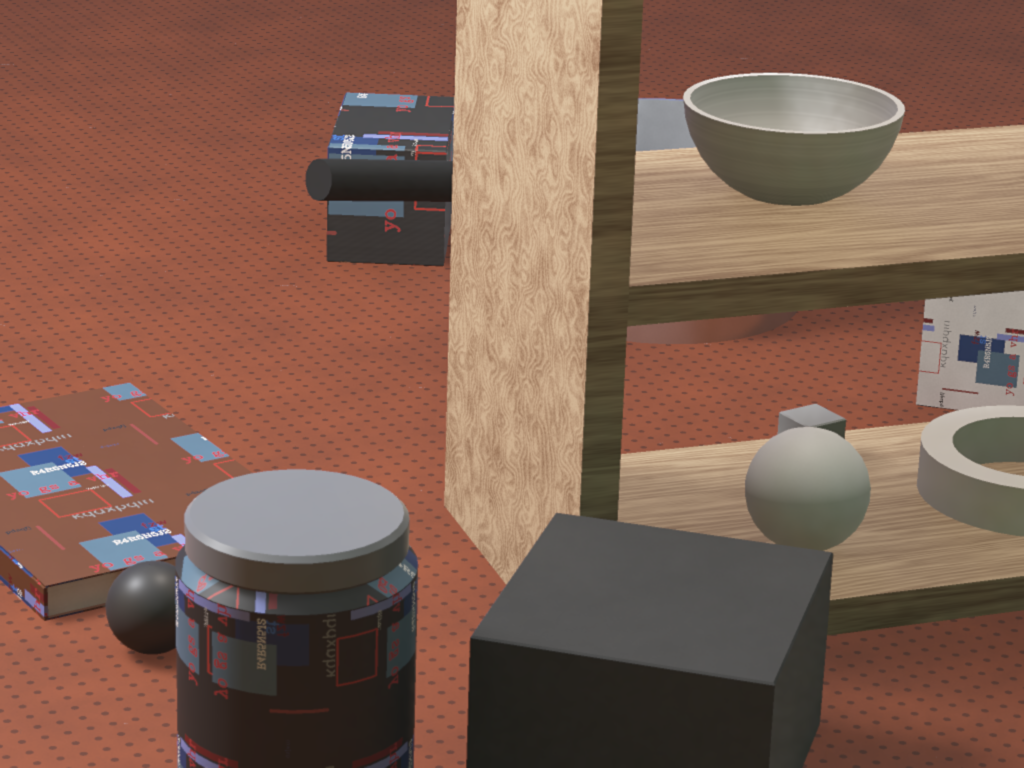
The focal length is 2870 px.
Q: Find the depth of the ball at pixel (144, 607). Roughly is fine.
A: 4 ft.
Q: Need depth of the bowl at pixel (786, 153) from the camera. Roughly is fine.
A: 4 ft.
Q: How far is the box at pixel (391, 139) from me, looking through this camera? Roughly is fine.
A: 6 ft.
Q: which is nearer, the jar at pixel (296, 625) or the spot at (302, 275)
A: The jar at pixel (296, 625).
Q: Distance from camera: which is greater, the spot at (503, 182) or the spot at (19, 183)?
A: The spot at (19, 183).
